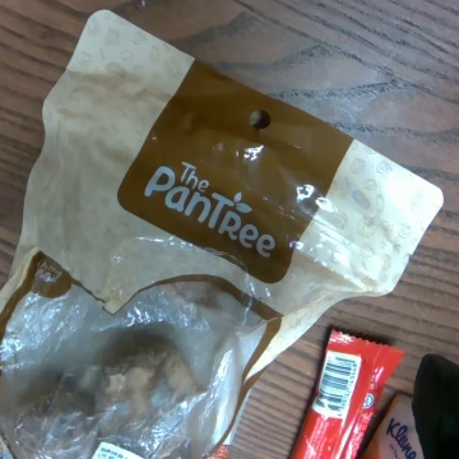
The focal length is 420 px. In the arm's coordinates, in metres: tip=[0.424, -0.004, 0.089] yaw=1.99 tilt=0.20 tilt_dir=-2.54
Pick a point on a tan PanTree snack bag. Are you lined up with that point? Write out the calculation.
Tan PanTree snack bag: at (221, 217)
Going straight down, the gripper lands at: (196, 273)
Error right in the image ≈ 0.009 m
Error up in the image ≈ 0.022 m
Image right, in the arm's axes = (cos(yaw), sin(yaw)) = (cos(1.99), sin(1.99)) = (-0.407, 0.913)
Image up, in the arm's axes = (-sin(yaw), cos(yaw)) = (-0.913, -0.407)
Move = error right × image right + error up × image up = 0.009 × (-0.407, 0.913) + 0.022 × (-0.913, -0.407) = (-0.024, -0.001) m
Target = tip + move = (0.424, -0.004) + (-0.024, -0.001) = (0.400, -0.005) m
Length of the move = √((-0.024)² + (-0.001)²) = 0.024 m
Lined up (within 0.02 m)? 0.024 ≥ 0.02, so no
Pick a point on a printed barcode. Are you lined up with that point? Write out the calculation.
Printed barcode: at (342, 364)
Going straight down, the gripper lands at: (196, 273)
Error right in the image ≈ 0.067 m
Error up in the image ≈ -0.049 m
Image right, in the arm's axes = (cos(yaw), sin(yaw)) = (cos(1.99), sin(1.99)) = (-0.407, 0.913)
Image up, in the arm's axes = (-sin(yaw), cos(yaw)) = (-0.913, -0.407)
Move = error right × image right + error up × image up = 0.067 × (-0.407, 0.913) + (-0.049) × (-0.913, -0.407) = (0.017, 0.081) m
Target = tip + move = (0.424, -0.004) + (0.017, 0.081) = (0.441, 0.077) m
Length of the move = √(0.017² + 0.081²) = 0.083 m
Lined up (within 0.02 m)? 0.083 ≥ 0.02, so no
